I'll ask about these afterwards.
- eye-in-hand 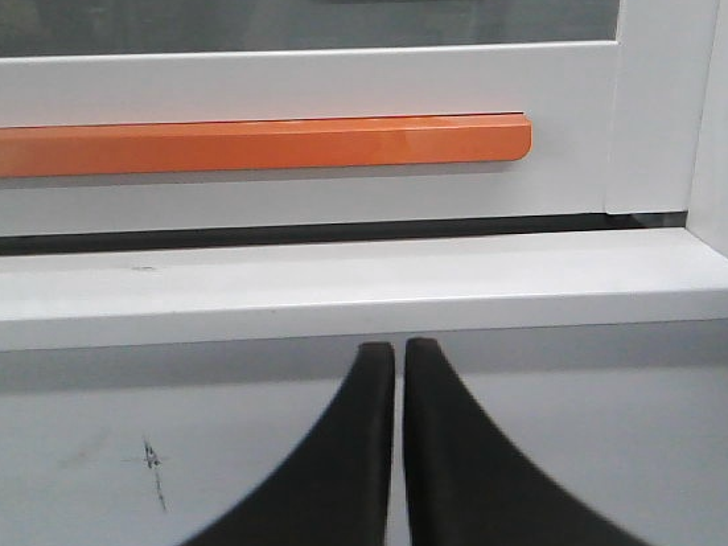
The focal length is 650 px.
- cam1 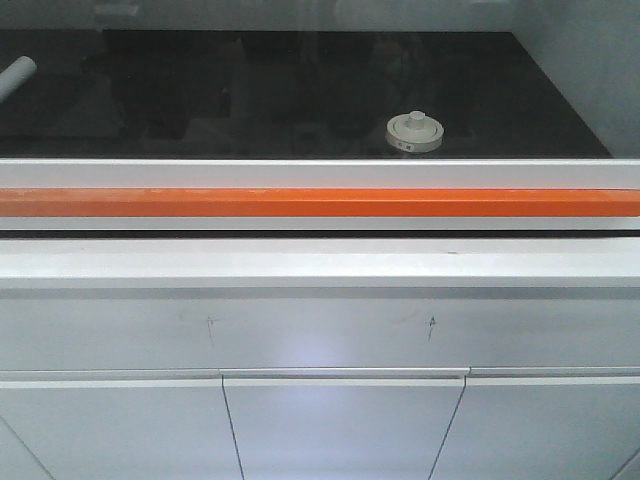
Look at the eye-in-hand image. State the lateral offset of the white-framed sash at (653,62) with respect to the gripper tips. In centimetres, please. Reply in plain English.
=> The left/right displacement of the white-framed sash at (653,62) relative to the tool tip is 14.3 cm right.
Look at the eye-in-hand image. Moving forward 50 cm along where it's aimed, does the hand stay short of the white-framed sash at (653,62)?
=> No
